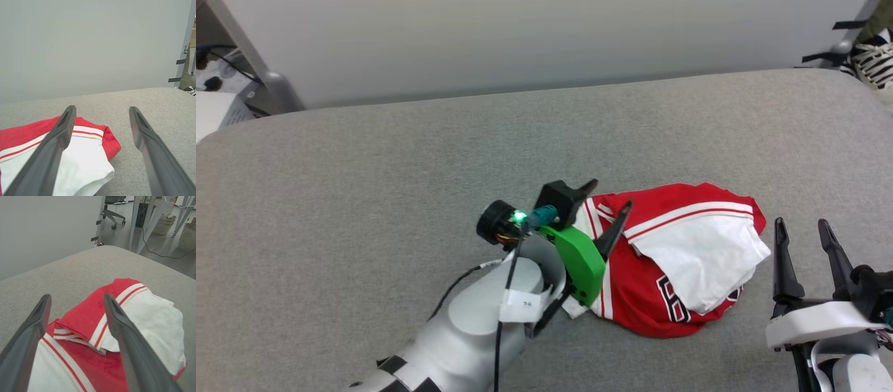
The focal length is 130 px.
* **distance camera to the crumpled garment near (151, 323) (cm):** 20.7
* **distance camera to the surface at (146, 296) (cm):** 22.6
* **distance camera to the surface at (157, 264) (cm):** 50.9
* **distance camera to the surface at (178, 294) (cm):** 38.4
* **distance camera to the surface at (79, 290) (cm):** 31.3
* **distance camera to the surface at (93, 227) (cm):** 75.1
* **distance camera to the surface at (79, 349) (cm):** 19.3
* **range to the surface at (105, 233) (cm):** 185.2
